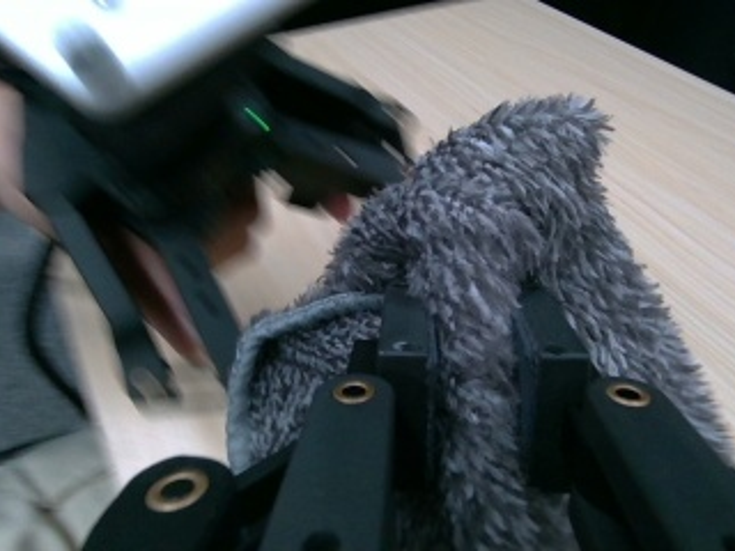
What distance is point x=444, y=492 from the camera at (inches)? 3.0 inches
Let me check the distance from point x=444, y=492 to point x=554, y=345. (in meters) 0.028 meters
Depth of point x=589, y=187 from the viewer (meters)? 0.089 meters
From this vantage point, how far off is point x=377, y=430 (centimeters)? 6.2 centimeters
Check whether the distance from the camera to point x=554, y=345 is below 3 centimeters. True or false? false
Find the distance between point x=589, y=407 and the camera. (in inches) 2.6 inches
